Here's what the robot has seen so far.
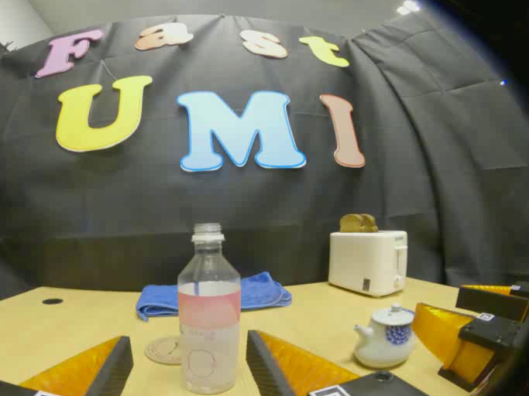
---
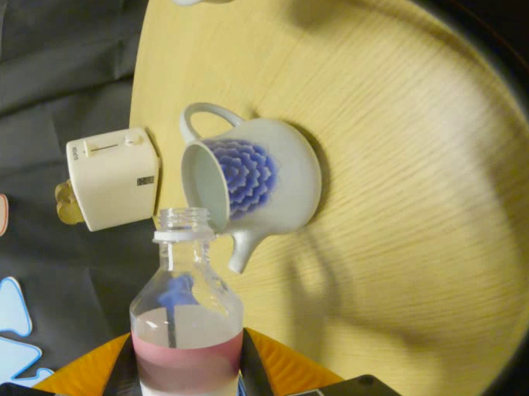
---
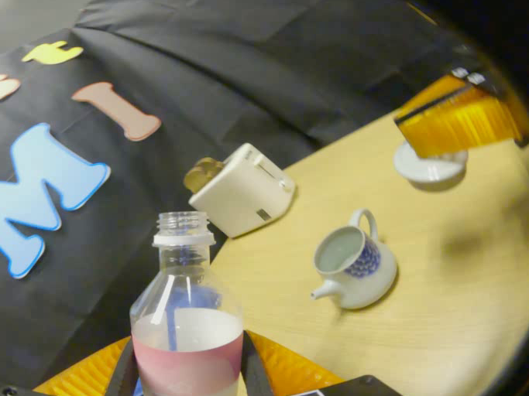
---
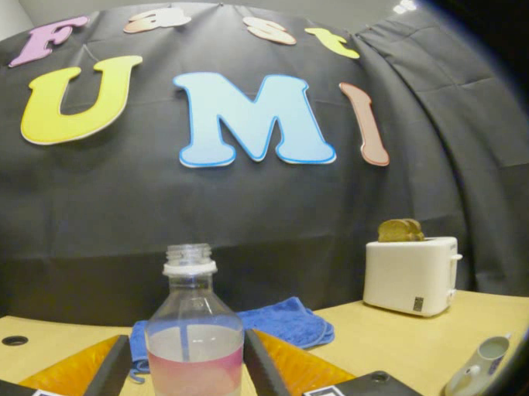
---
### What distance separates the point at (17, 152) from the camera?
about 37.1 centimetres

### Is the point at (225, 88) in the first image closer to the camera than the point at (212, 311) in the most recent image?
no

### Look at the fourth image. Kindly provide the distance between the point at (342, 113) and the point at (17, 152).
about 91.0 centimetres

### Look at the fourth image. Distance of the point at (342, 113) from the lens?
about 70.2 centimetres

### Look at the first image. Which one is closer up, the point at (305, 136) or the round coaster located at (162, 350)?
the round coaster located at (162, 350)

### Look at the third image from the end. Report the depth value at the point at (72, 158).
about 30.3 centimetres

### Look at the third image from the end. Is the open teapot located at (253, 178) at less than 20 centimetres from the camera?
yes

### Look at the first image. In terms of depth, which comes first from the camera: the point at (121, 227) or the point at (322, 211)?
the point at (121, 227)

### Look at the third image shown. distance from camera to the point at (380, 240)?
about 29.2 centimetres

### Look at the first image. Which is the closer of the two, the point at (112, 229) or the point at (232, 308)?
the point at (232, 308)

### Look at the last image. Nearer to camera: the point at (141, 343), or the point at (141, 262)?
the point at (141, 343)

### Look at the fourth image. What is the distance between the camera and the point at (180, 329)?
about 10.8 centimetres

